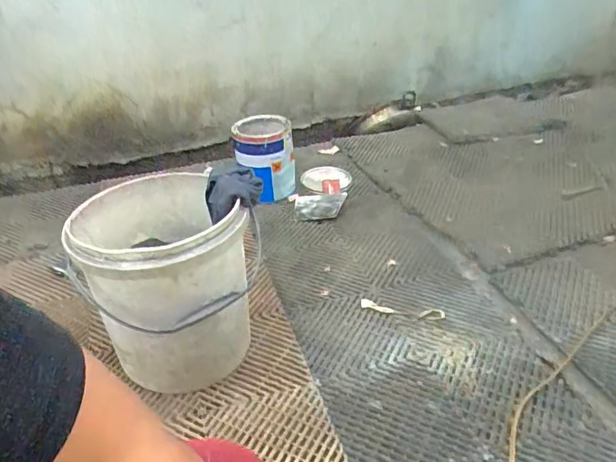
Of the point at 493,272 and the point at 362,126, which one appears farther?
the point at 362,126

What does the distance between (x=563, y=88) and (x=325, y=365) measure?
5.703 feet

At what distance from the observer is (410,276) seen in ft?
3.645

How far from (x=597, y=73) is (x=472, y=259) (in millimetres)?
1292

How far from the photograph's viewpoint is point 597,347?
92.3cm

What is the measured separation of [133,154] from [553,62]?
1.556 m

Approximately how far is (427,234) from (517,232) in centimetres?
29.8

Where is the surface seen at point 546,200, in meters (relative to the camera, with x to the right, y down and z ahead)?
(0.629, -0.080, 1.398)

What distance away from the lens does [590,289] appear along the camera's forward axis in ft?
3.437

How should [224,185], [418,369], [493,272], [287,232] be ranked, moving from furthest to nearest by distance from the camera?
[287,232] > [493,272] > [418,369] > [224,185]

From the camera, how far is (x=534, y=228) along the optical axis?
136.6 centimetres

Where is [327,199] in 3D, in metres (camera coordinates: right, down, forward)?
(0.047, -0.080, 1.310)

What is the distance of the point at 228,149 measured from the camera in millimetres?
1638

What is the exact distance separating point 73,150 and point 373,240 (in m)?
1.051

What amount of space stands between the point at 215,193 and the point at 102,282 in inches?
9.15

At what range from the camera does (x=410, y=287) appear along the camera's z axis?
108.7cm

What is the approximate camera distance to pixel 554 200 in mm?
1381

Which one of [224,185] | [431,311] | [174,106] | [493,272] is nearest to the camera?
[224,185]

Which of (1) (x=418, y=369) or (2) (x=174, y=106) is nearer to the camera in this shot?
(1) (x=418, y=369)

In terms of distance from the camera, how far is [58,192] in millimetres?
1550

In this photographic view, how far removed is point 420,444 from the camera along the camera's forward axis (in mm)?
780

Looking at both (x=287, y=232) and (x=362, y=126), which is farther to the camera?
(x=362, y=126)

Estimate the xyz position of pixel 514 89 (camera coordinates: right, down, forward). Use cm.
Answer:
(80.7, -55.6, 206.1)
